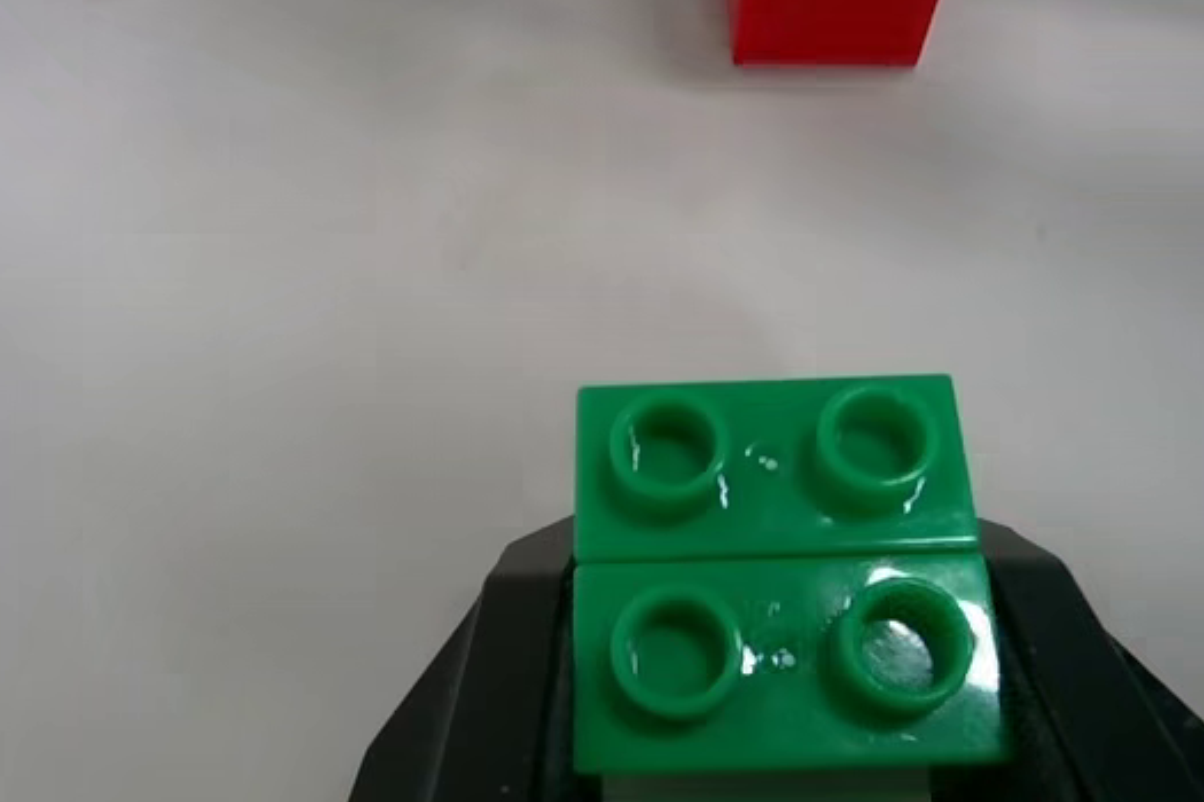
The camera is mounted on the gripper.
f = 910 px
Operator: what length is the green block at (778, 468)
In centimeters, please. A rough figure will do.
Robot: Approx. 3 centimeters.
